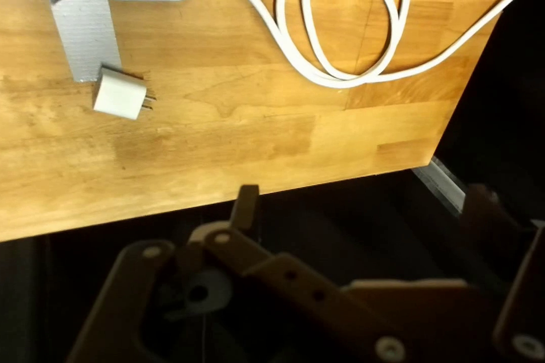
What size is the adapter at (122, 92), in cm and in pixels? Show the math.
Real size ~ 4.6 cm
Opposite edges: (117, 116), (127, 74)
Size in the image = sqrt((127 - 117)**2 + (116 - 74)**2) = 43 px
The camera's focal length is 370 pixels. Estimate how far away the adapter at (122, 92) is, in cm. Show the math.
Depth = focal length * real size / size in the image = 370 * 4.6 / 43 = 39.6 cm
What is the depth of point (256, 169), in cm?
55.4
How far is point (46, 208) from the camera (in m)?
0.47
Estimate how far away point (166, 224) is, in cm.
55.9
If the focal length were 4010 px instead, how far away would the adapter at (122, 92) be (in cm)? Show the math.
Depth = focal length * real size / size in the image = 4010 * 4.6 / 43 = 429.0 cm
